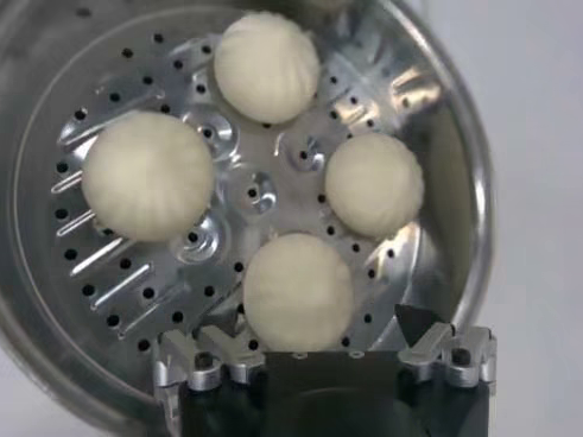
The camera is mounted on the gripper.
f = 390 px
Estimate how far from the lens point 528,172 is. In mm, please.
394 millimetres
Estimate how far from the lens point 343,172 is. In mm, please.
268 millimetres
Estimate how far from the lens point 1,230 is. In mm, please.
191 millimetres
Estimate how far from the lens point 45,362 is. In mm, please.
161 millimetres
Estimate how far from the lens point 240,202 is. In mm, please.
272 millimetres
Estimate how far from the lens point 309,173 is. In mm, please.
293 millimetres
